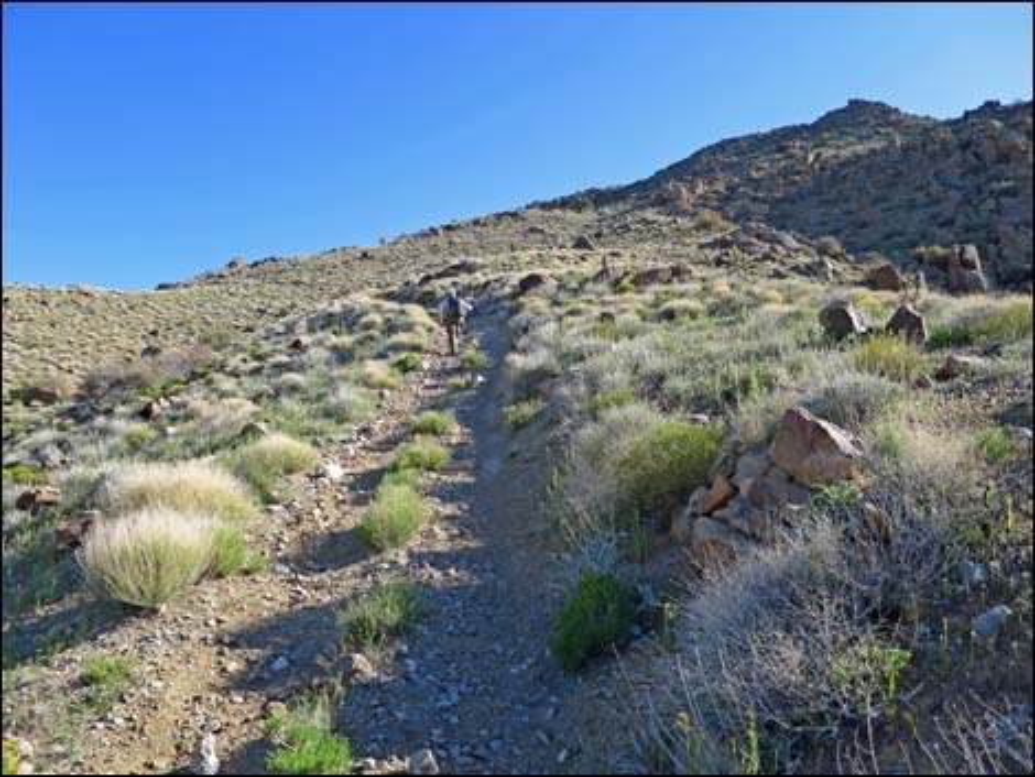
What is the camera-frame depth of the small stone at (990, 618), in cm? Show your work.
Edges: (977, 635), (1007, 605)
Actual size across the line of sight ≈ 18.9 cm
Apparent size = √((1007 − 977)² + (635 − 605)²) = 42 px
Focal length ≈ 740 px
Distance from the camera = focal length × actual size ÷ apparent size = 740 × 18.9 ÷ 42 = 333.0 cm
